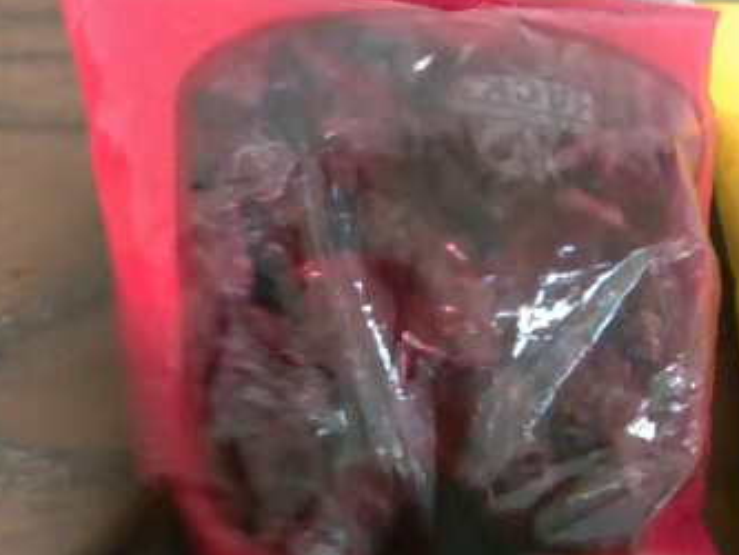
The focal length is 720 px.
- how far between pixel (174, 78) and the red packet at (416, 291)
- roughly 1.6 inches
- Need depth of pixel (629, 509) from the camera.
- roughly 3.7 inches
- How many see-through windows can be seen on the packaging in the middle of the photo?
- There is one see-through window.
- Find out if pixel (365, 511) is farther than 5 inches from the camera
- nope
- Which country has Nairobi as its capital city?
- Kenya
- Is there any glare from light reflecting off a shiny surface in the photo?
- Yes, there is.
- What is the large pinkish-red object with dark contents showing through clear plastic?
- A packet
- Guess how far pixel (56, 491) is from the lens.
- roughly 4.3 inches
